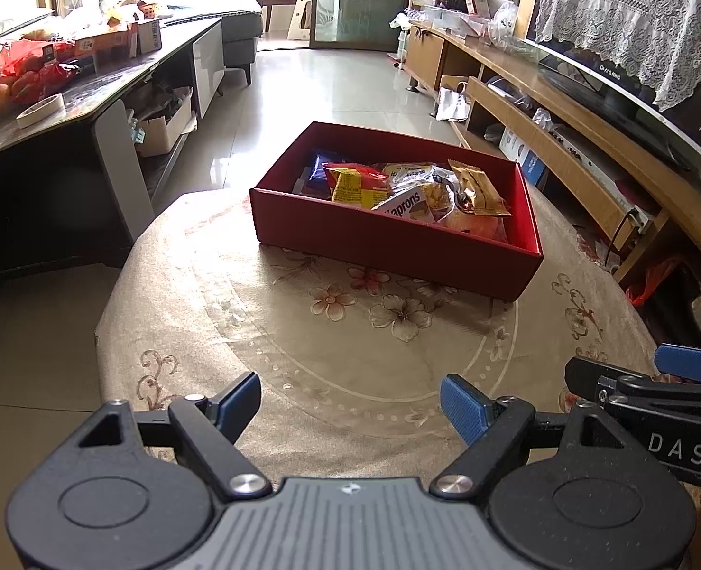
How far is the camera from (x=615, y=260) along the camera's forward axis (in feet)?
2.058

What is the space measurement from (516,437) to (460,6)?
1718 millimetres

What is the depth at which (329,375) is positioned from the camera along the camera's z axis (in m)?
0.275

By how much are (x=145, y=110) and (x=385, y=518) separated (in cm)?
101.6

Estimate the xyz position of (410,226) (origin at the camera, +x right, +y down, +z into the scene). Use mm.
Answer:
(51, -51, 299)

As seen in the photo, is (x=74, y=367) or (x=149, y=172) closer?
(x=74, y=367)

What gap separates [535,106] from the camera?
0.697 m

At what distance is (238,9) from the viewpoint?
1219 millimetres

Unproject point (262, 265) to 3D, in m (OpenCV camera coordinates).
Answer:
(-0.087, -0.020, 0.343)

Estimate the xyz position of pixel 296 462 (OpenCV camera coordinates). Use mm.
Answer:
(-39, 126, 228)

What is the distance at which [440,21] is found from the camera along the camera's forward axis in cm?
107.2

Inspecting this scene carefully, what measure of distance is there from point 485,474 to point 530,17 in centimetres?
123.0

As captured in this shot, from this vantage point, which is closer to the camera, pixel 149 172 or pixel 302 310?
pixel 302 310

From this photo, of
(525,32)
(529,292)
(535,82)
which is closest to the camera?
(529,292)

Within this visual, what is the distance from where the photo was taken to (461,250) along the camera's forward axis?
303 millimetres

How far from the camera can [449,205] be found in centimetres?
36.3

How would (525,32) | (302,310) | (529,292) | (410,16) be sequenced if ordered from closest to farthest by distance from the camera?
1. (302,310)
2. (529,292)
3. (525,32)
4. (410,16)

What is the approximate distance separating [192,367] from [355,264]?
0.183 meters

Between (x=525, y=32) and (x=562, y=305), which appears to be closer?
(x=562, y=305)

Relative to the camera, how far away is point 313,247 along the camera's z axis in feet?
1.139

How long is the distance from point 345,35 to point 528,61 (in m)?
1.853

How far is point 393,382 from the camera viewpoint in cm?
27.5

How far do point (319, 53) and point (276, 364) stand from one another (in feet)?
8.022
